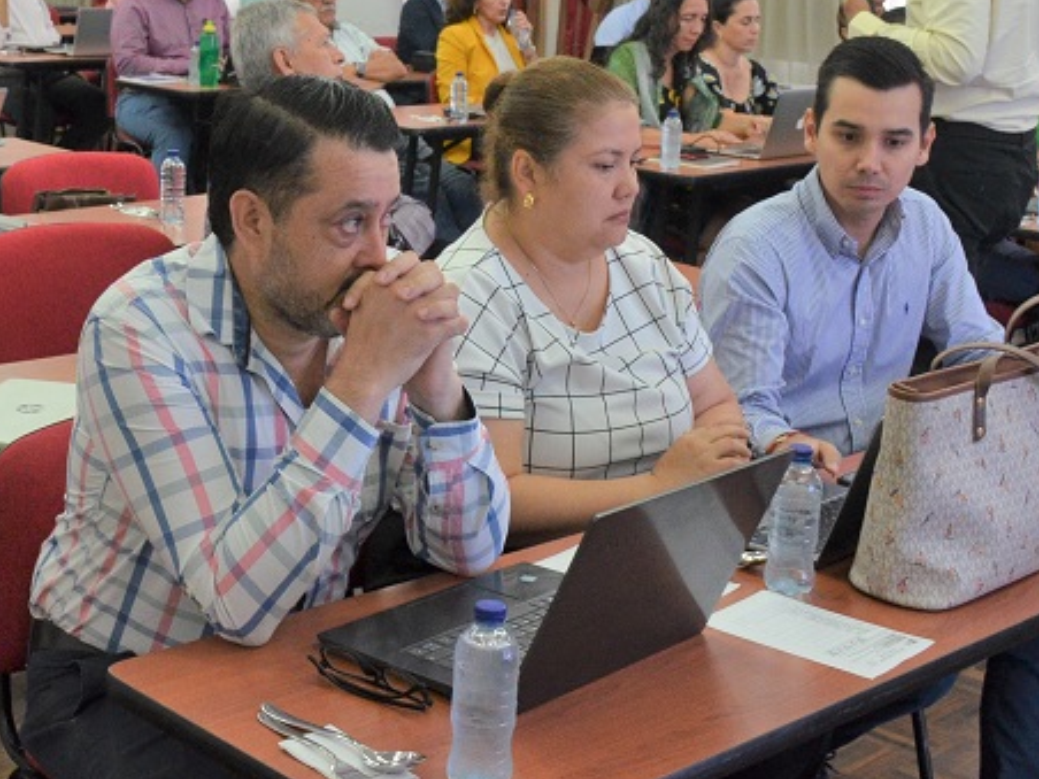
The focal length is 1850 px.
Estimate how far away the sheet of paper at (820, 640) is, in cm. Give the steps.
Edges: (726, 606), (906, 661)
True size: about 22.2 cm
Size in the image = sqrt((906 - 726)^2 + (661 - 606)^2) = 188 px
Distance from the camera = focal length * true size / size in the image = 1850 * 22.2 / 188 = 218.5 cm
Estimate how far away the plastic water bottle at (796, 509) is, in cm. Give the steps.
Edges: (800, 443), (787, 596)
True size: about 19.5 cm
Size in the image = sqrt((800 - 787)^2 + (596 - 443)^2) = 154 px
Distance from the camera = focal length * true size / size in the image = 1850 * 19.5 / 154 = 234.3 cm
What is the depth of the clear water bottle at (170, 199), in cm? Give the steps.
Edges: (176, 153), (176, 245)
True size: about 23.6 cm
Size in the image = 245 - 153 = 92 px
Distance from the camera = focal length * true size / size in the image = 1850 * 23.6 / 92 = 474.6 cm
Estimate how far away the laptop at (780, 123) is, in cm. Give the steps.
Edges: (727, 148), (807, 148)
True size: about 28.8 cm
Size in the image = 807 - 727 = 80 px
Distance from the camera = focal length * true size / size in the image = 1850 * 28.8 / 80 = 666.0 cm
